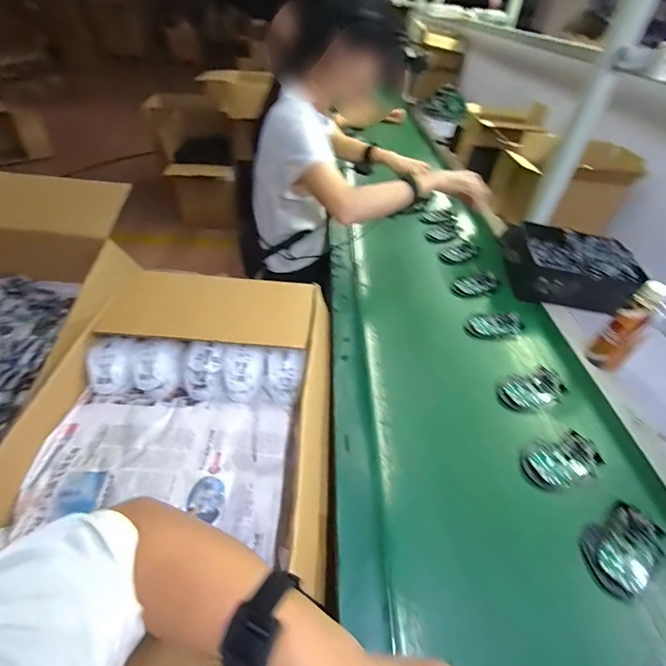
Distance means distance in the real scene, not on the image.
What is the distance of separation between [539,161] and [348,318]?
74.8cm

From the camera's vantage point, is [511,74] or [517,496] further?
[511,74]

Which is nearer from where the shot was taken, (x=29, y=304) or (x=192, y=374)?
(x=192, y=374)

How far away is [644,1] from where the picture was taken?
623 mm

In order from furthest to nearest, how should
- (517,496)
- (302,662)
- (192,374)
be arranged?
(192,374) > (517,496) > (302,662)

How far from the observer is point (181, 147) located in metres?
2.143

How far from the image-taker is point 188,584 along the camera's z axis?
27.5 centimetres

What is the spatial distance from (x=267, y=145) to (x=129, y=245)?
1.477 metres

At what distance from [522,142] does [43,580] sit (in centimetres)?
129.7

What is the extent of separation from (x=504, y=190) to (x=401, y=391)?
709 mm

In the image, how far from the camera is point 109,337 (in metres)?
0.607

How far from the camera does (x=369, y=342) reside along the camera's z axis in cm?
65.3

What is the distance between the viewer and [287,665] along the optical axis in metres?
0.244

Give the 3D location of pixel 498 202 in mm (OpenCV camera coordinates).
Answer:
(489, -387, 1114)

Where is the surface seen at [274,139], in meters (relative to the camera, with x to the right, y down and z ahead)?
(-0.137, -0.454, 0.886)

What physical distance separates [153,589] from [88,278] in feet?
2.392

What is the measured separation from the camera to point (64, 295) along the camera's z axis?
981 millimetres

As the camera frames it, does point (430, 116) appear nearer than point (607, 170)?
No

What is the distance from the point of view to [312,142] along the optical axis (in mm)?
1001

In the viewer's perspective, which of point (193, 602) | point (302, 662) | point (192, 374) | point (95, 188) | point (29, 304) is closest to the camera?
point (302, 662)

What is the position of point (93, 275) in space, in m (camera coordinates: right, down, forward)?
(-0.517, -0.125, 0.812)

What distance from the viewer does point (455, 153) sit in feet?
4.941

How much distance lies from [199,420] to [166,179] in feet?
6.267
